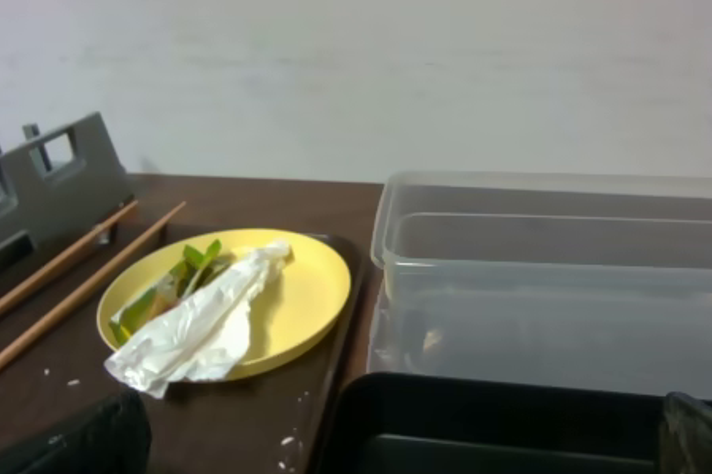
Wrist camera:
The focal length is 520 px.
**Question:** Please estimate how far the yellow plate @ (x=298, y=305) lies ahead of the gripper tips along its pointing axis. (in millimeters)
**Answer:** 273 millimetres from the fingertips.

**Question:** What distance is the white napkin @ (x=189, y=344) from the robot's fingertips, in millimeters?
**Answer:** Estimated at 261 millimetres.

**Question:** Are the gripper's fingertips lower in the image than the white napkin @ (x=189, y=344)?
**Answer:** Yes.

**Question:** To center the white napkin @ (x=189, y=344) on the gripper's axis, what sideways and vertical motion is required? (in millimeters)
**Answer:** Go 130 millimetres left and 117 millimetres down.

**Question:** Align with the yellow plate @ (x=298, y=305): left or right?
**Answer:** Left for the yellow plate @ (x=298, y=305).

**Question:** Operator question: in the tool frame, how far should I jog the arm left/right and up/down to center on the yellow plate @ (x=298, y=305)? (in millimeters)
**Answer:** Shift 76 millimetres left and 135 millimetres down.

